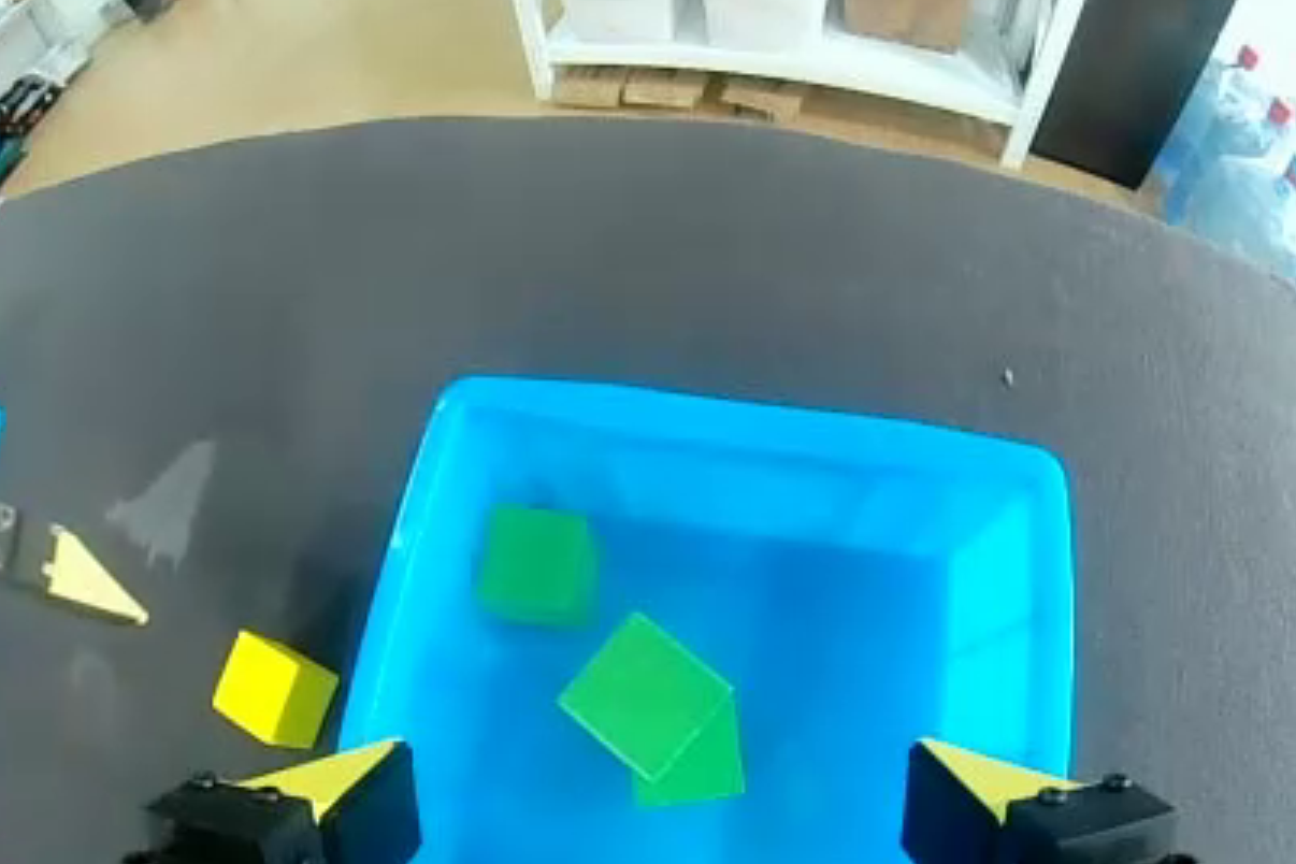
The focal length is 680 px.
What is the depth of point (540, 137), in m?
0.315
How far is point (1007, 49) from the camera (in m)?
1.196
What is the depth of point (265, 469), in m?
0.252
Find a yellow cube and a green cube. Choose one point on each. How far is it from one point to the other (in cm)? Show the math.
Yellow cube: pixel (272, 688), depth ≈ 18.9 cm
Green cube: pixel (540, 575), depth ≈ 20.6 cm
Gap across the image ≈ 9.9 cm
Depth gap = 20.6 - 18.9 = 1.7 cm
Distance = √(gap across the image² + depth gap²) = √(9.9² + 1.7²) = 10.0 cm
